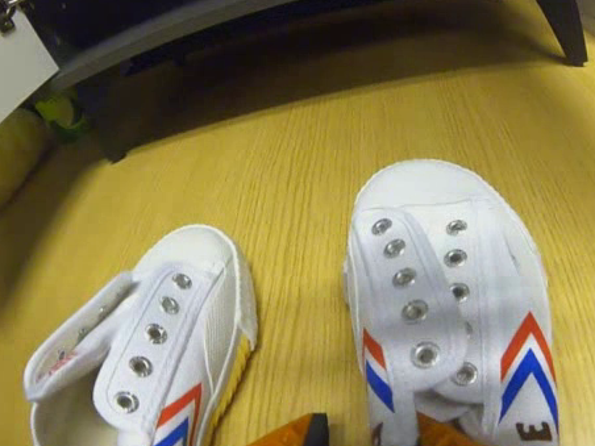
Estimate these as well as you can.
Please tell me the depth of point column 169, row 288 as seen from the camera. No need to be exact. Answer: 19 centimetres
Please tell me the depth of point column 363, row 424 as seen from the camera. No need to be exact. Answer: 17 centimetres
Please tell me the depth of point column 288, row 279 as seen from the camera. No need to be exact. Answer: 24 centimetres
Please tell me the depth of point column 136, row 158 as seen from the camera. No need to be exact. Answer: 42 centimetres
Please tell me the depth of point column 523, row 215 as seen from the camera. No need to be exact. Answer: 22 centimetres
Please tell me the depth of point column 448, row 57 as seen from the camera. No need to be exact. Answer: 36 centimetres
